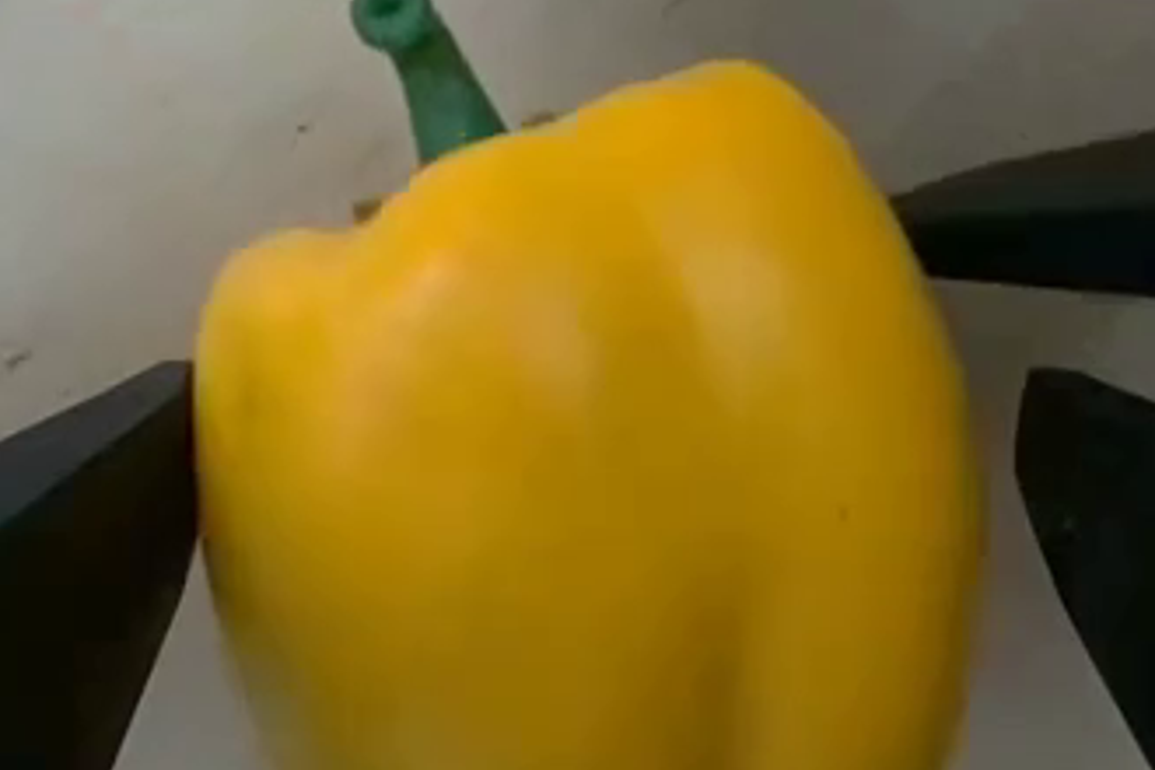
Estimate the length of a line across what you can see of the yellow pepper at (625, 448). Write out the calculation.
Physical span ≈ 6.5 cm
Endpoints: (197, 448), (971, 448)
Apparent span = 971 - 197 = 774 px
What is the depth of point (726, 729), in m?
0.087
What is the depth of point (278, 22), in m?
0.150
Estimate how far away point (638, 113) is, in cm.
9.7
